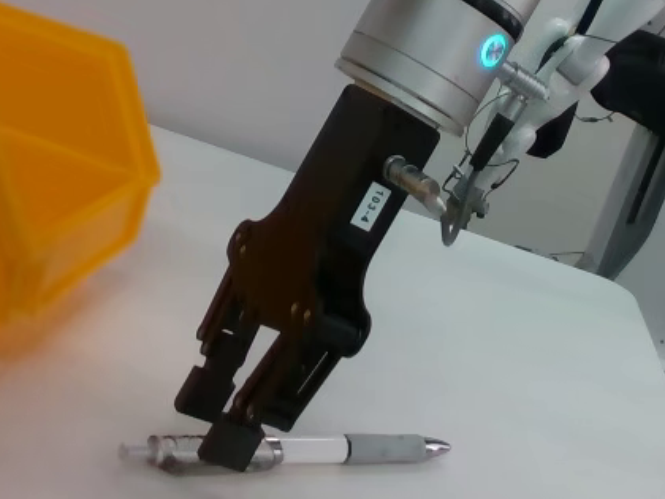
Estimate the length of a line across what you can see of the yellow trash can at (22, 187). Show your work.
Actual span ≈ 16.8 cm
Edge pixels: (22, 11), (22, 349)
Apparent span = 349 - 11 = 338 px
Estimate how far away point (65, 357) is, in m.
0.424
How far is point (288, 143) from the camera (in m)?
0.824
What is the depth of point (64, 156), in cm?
48.6
